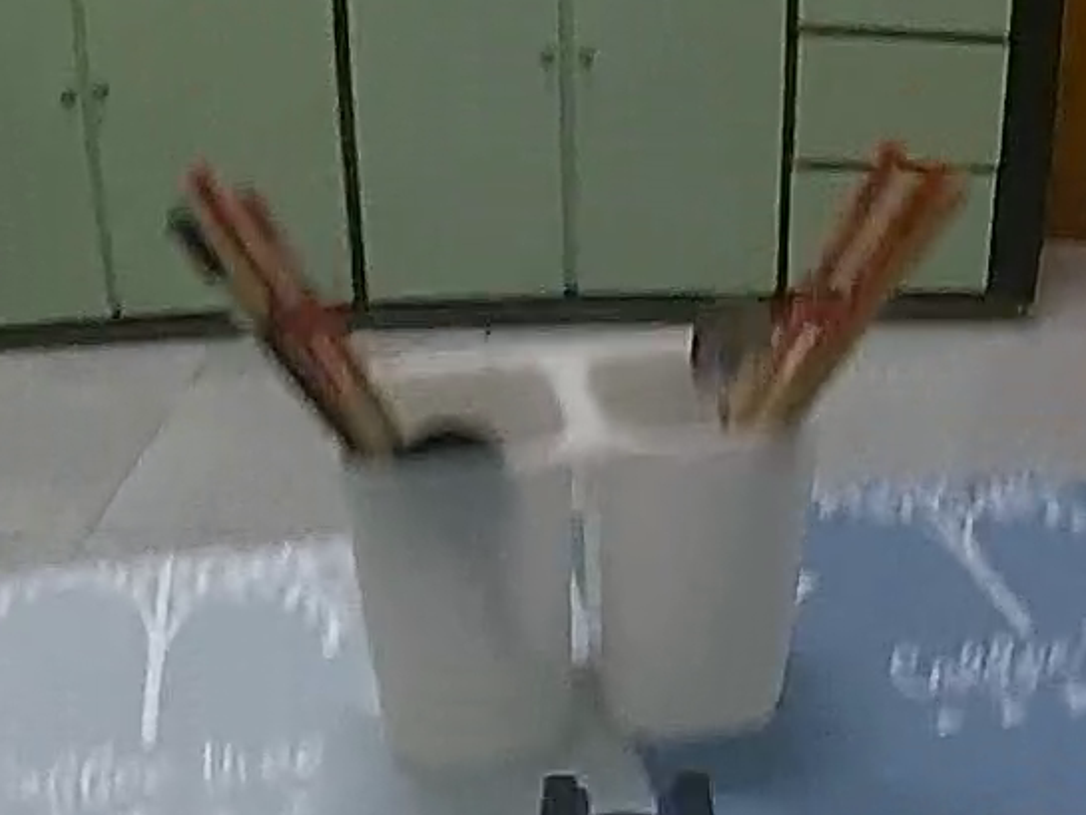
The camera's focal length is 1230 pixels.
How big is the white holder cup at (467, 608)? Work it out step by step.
Physical span ≈ 13.2 cm
Opposite edges: (450, 373), (480, 766)
Span in pixels = √((480 - 450)² + (766 - 373)²) = 394 px
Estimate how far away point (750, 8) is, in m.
1.844
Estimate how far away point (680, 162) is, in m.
1.975
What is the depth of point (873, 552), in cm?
52.4
